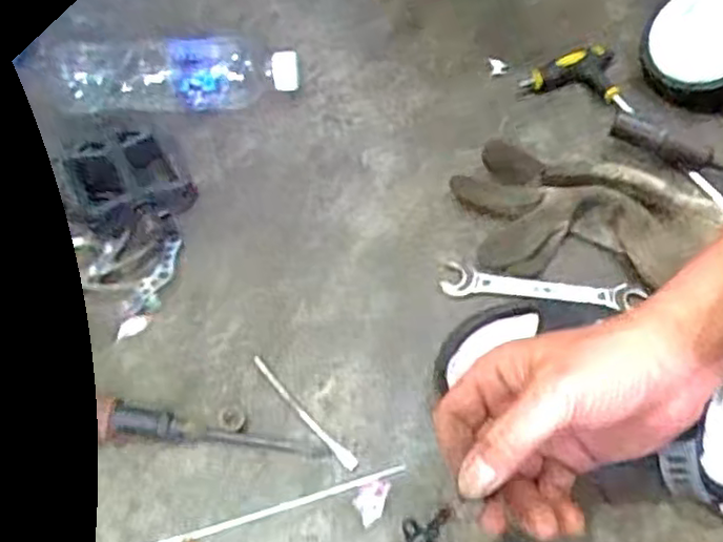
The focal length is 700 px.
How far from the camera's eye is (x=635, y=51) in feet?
2.206

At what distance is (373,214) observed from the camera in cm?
57.8

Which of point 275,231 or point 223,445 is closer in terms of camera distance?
point 223,445

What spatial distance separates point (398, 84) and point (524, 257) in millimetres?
220

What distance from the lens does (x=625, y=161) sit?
0.566m

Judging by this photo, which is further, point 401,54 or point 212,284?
point 401,54

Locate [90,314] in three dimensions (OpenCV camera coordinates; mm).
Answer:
(-202, 33, 526)

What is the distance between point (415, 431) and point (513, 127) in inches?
11.69

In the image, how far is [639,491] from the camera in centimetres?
44.6

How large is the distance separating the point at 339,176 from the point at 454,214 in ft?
0.334

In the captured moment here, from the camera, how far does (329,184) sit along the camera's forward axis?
590 mm

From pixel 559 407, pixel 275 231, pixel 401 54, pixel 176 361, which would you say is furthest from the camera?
pixel 401 54

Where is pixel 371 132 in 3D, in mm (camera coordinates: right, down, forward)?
(9, -122, 622)

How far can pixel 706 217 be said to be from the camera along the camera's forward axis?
52.8 centimetres

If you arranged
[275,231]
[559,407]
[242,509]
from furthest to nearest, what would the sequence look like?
[275,231], [242,509], [559,407]

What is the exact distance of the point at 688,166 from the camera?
56.7 centimetres

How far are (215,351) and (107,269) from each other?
0.347 feet

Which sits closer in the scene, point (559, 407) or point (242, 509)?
point (559, 407)

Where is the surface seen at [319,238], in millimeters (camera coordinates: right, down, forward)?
(-33, -26, 564)

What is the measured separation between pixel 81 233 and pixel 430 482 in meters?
0.326

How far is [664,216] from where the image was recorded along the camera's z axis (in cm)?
53.4

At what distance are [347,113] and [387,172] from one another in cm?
7.7

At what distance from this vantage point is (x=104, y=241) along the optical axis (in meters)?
0.552
